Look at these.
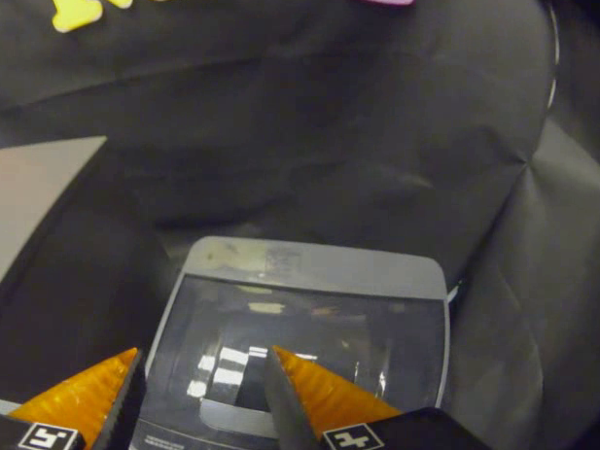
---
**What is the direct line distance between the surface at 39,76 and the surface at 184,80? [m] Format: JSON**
{"answer_m": 0.312}

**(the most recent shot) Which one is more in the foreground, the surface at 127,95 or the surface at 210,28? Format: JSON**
{"answer": "surface at 210,28"}

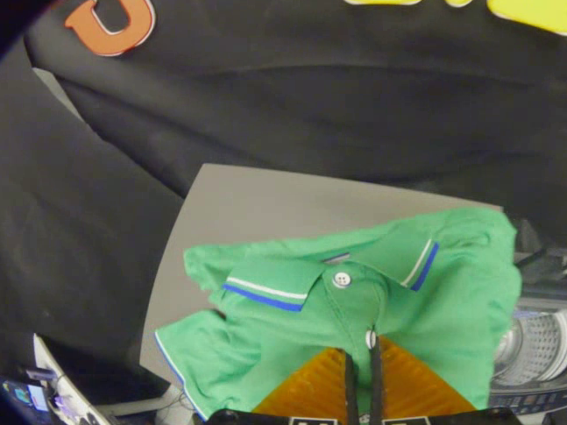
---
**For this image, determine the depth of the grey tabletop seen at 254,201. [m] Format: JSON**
{"answer_m": 0.320}

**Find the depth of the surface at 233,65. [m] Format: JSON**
{"answer_m": 0.530}

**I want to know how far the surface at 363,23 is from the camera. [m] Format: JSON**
{"answer_m": 0.347}

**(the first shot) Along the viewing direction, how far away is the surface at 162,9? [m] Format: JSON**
{"answer_m": 0.334}

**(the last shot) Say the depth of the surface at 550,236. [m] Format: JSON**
{"answer_m": 0.722}

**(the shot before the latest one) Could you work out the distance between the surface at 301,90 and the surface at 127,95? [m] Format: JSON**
{"answer_m": 0.334}

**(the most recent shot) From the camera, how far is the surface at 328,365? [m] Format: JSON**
{"answer_m": 0.104}

